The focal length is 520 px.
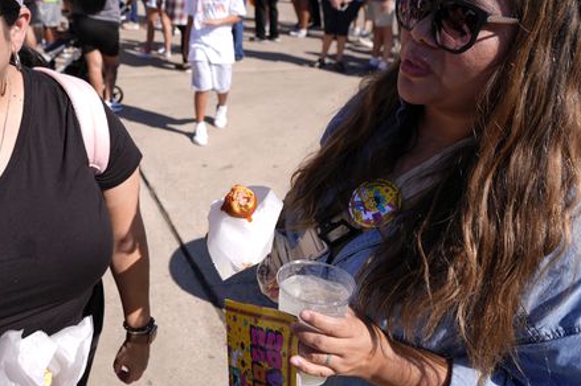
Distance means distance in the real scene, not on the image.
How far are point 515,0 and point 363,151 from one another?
0.54m

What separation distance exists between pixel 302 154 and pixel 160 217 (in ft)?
6.13

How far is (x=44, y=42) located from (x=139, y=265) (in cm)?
632

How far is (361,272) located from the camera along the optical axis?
129 cm

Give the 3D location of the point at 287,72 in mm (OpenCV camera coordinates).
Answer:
(-75, -1875, 8111)

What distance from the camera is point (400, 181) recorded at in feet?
4.54

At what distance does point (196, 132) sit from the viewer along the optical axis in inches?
204

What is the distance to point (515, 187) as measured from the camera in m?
1.16

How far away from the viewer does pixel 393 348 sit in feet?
3.87

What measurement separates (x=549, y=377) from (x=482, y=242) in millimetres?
299

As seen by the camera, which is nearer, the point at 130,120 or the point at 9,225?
the point at 9,225

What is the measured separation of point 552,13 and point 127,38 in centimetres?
939

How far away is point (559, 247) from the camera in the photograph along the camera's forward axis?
3.68 ft

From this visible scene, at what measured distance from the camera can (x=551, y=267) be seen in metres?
1.13

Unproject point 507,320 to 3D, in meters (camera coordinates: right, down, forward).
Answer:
(0.42, 0.25, 1.13)

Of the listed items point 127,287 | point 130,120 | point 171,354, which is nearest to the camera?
point 127,287

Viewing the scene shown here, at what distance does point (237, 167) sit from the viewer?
190 inches

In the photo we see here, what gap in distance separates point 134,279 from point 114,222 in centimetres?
24

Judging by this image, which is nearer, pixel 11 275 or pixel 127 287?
pixel 11 275

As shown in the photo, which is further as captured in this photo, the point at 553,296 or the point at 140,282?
the point at 140,282

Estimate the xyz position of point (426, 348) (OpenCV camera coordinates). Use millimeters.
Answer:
(289, 340, 1239)

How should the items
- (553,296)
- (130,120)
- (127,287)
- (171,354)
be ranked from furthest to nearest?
(130,120) → (171,354) → (127,287) → (553,296)

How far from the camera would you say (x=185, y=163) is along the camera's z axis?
4773mm
